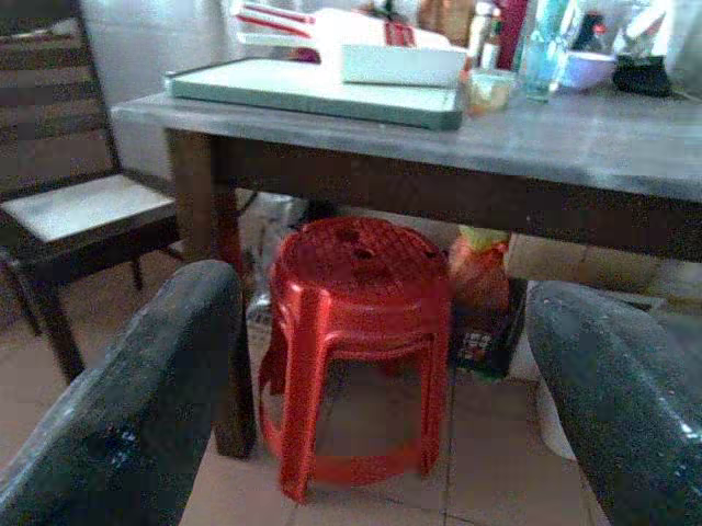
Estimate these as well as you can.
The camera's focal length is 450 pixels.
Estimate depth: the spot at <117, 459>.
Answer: ~5.7 centimeters
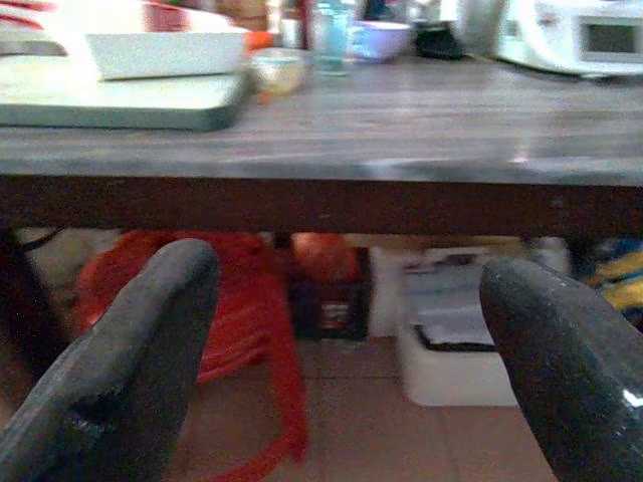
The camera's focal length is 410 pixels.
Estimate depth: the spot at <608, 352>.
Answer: ~6.3 centimeters
